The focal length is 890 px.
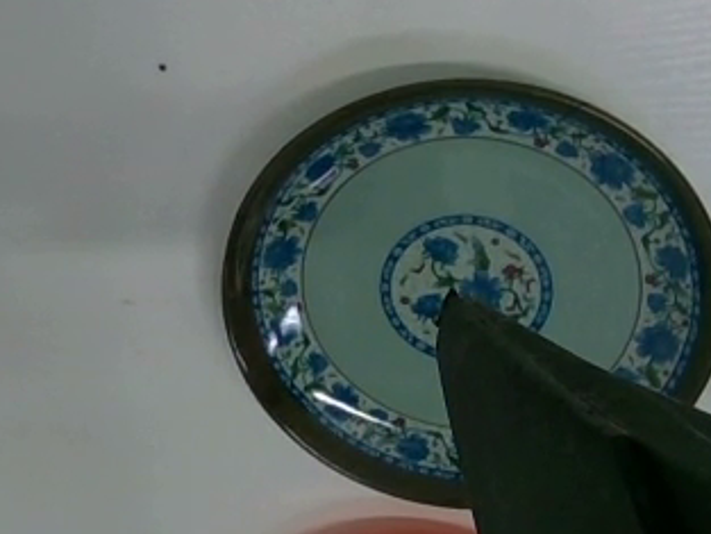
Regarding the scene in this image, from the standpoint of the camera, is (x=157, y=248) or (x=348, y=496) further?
(x=348, y=496)

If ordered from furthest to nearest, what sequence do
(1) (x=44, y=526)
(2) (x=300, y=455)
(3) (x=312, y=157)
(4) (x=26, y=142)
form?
(1) (x=44, y=526) > (2) (x=300, y=455) > (4) (x=26, y=142) > (3) (x=312, y=157)

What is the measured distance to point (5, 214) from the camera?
30.6cm

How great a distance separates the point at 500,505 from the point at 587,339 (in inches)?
7.22

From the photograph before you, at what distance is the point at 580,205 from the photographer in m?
0.28

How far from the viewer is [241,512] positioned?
35.5 centimetres

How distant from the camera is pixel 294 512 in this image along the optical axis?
1.155ft

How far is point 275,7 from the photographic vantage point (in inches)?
10.41

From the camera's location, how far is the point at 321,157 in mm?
273

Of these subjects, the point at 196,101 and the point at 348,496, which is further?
the point at 348,496

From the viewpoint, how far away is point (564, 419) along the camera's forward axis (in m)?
0.10

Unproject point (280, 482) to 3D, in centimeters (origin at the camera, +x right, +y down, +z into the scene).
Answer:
(-3.0, 8.2, 34.6)

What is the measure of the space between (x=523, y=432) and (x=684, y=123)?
0.593ft

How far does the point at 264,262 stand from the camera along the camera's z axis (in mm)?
294

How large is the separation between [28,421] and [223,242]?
12.1cm

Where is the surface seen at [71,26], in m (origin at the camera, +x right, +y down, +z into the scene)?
(-0.091, -0.078, 0.273)

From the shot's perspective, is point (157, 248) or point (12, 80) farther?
point (157, 248)

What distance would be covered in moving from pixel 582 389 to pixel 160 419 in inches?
10.20

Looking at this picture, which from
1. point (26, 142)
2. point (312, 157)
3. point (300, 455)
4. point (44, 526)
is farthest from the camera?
point (44, 526)

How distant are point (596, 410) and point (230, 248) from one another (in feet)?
0.65

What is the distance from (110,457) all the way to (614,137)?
0.22 m

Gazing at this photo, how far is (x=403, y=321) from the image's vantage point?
1.000 ft

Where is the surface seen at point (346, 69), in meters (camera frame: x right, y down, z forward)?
(-0.003, -0.060, 0.271)
